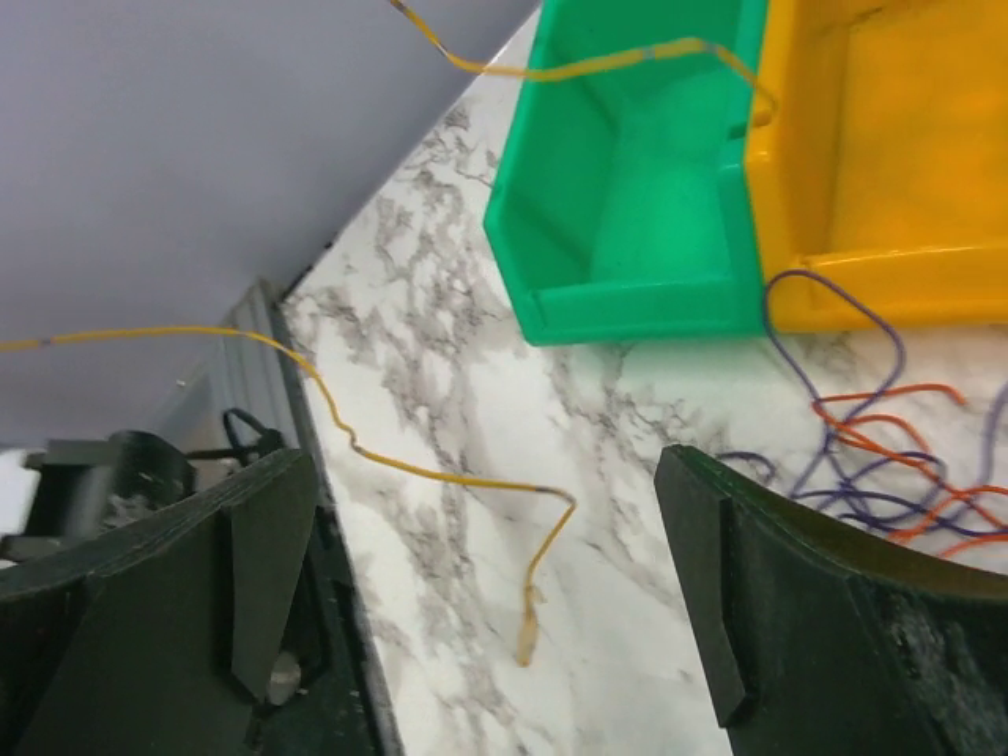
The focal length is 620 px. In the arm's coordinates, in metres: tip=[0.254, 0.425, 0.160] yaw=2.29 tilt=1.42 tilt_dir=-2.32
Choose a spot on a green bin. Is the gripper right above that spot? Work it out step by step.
Green bin: pixel (618, 221)
Where the gripper would land: (702, 569)
Gap right in the picture ≈ -0.013 m
Gap up in the picture ≈ 0.189 m
Picture right, in the arm's axes = (cos(yaw), sin(yaw)) = (cos(2.29), sin(2.29)) = (-0.659, 0.752)
Picture up, in the arm's axes = (-sin(yaw), cos(yaw)) = (-0.752, -0.659)
Move = gap right · picture right + gap up · picture up = -0.013 · (-0.659, 0.752) + 0.189 · (-0.752, -0.659) = (-0.134, -0.134) m
New position = tip + move = (0.254, 0.425) + (-0.134, -0.134) = (0.120, 0.291) m
Length of the move = √((-0.134)² + (-0.134)²) = 0.190 m
Lined up (within 0.02 m)? 0.190 ≥ 0.02, so no
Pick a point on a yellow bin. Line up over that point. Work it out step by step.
Yellow bin: pixel (876, 172)
Where the gripper would land: (702, 569)
Gap right in the picture ≈ 0.106 m
Gap up in the picture ≈ 0.147 m
Picture right, in the arm's axes = (cos(yaw), sin(yaw)) = (cos(2.29), sin(2.29)) = (-0.659, 0.752)
Picture up, in the arm's axes = (-sin(yaw), cos(yaw)) = (-0.752, -0.659)
Move = gap right · picture right + gap up · picture up = 0.106 · (-0.659, 0.752) + 0.147 · (-0.752, -0.659) = (-0.180, -0.017) m
New position = tip + move = (0.254, 0.425) + (-0.180, -0.017) = (0.074, 0.408) m
Length of the move = √((-0.180)² + (-0.017)²) = 0.181 m
Lined up already (within 0.02 m)? 0.181 ≥ 0.02, so no
